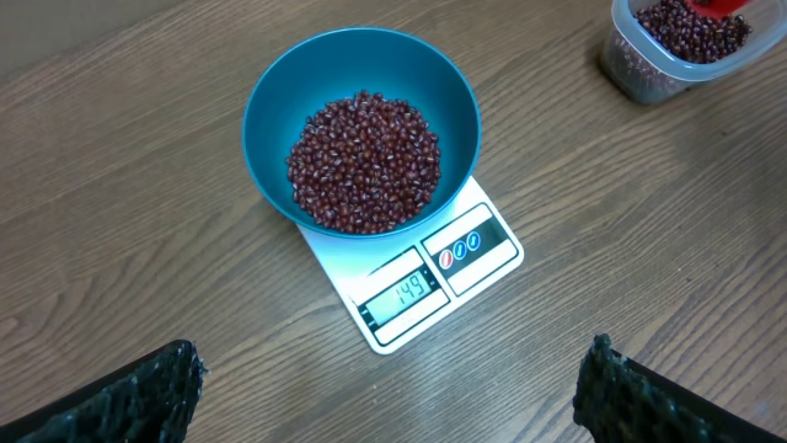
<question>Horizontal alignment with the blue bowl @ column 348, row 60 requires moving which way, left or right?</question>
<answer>left</answer>
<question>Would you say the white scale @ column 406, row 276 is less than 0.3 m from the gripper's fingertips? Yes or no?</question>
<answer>Yes</answer>
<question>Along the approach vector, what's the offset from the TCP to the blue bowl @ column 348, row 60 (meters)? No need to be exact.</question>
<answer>0.28</answer>
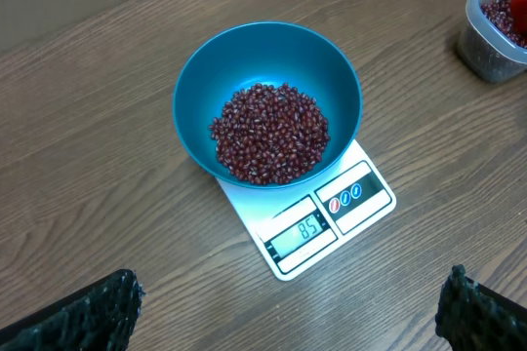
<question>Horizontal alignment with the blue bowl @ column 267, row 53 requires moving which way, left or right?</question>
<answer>left</answer>
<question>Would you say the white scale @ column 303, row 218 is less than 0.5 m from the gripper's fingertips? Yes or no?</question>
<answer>Yes</answer>
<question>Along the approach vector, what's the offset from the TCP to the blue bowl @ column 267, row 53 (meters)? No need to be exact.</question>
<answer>0.29</answer>
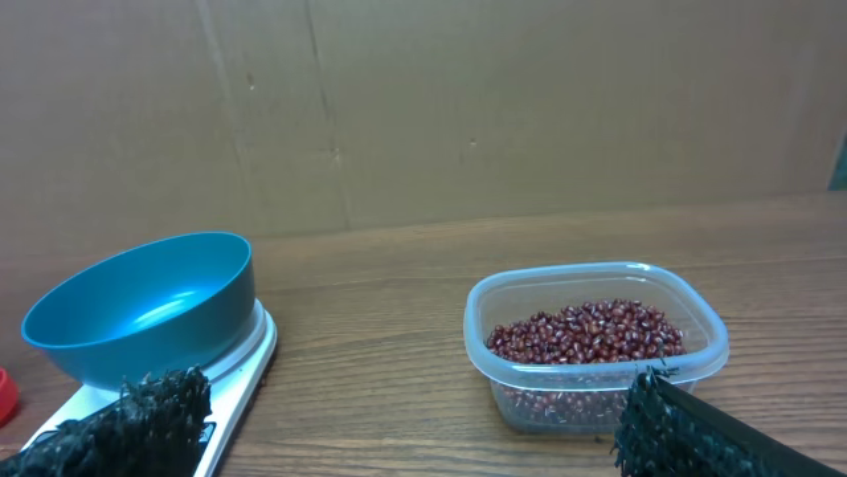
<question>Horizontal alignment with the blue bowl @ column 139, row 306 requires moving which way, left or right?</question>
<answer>left</answer>
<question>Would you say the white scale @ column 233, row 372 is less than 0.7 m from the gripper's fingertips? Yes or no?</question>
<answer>Yes</answer>
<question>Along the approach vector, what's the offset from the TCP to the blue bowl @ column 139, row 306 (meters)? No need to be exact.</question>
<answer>0.27</answer>
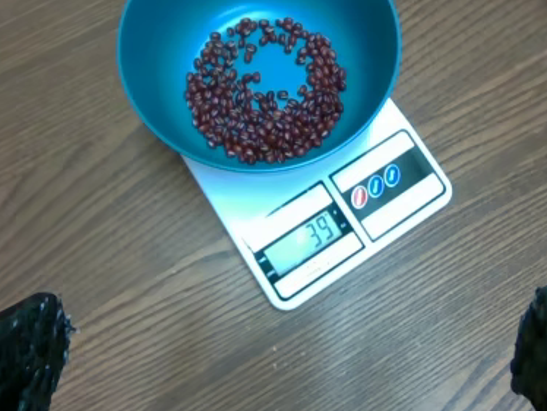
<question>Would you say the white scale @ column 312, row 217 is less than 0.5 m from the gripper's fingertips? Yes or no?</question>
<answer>Yes</answer>
